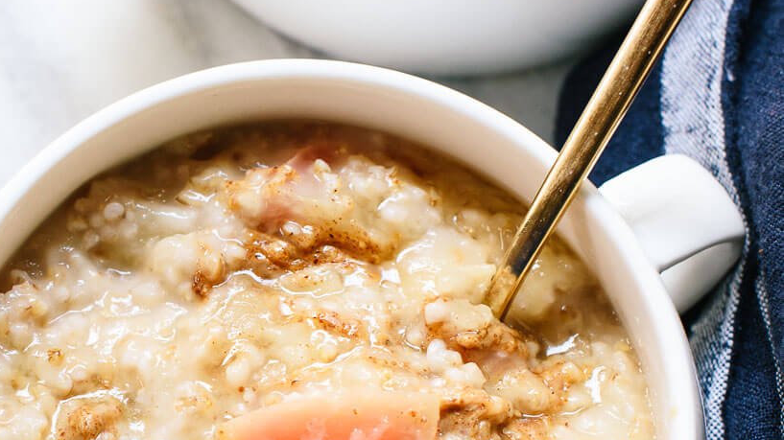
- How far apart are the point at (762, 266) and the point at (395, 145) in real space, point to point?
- ~6.8 centimeters.
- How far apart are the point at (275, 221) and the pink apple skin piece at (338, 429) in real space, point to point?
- ~4.1 centimeters.
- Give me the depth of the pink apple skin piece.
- ~42.9 centimeters.
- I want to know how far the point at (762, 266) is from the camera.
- ~46.6 centimeters.
